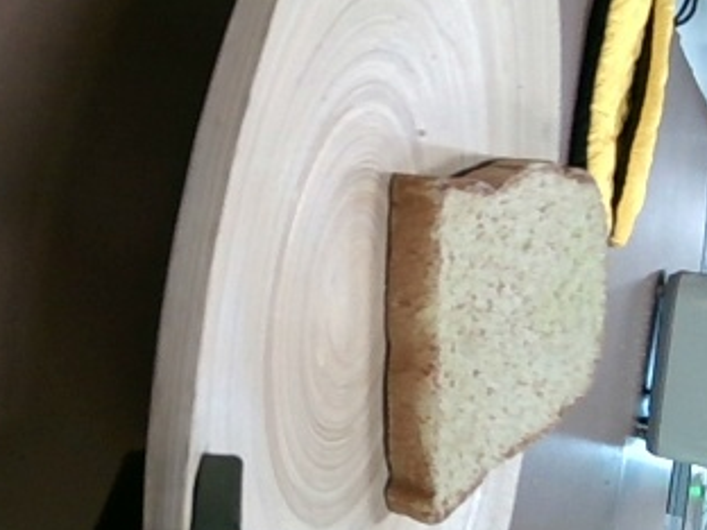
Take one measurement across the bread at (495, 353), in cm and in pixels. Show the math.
Actual span ≈ 11.3 cm
Edge pixels: (493, 468), (499, 158)
Span in pixels = √((499 − 493)² + (468 − 158)²) = 310 px
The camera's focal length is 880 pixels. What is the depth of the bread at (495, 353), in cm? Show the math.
Distance = focal length × actual span / span in pixels = 880 × 11.3 / 310 = 32.1 cm
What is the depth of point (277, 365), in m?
0.228
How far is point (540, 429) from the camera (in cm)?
34.5
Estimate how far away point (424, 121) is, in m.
0.288
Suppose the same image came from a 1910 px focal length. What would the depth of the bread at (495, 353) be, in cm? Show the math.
Distance = focal length × actual span / span in pixels = 1910 × 11.3 / 310 = 69.6 cm
